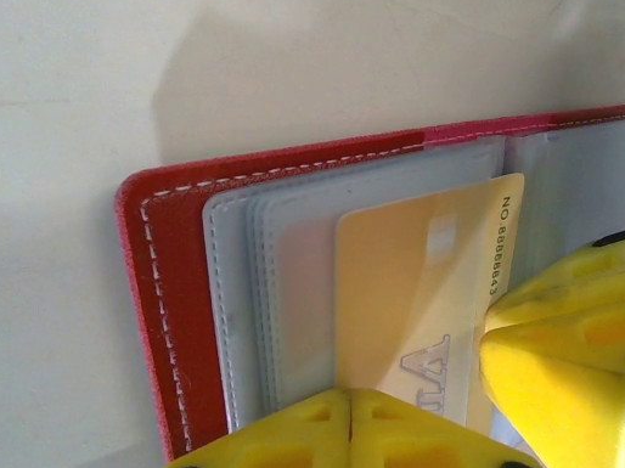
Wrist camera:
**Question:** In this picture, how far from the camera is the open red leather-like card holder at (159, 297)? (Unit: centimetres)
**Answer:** 7

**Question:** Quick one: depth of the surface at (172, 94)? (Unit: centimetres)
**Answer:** 7

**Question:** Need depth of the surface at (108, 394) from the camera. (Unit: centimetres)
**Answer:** 8

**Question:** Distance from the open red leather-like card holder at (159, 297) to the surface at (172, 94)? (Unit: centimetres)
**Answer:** 3

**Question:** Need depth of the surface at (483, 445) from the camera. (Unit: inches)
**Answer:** 3

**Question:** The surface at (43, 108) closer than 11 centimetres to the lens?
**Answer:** yes

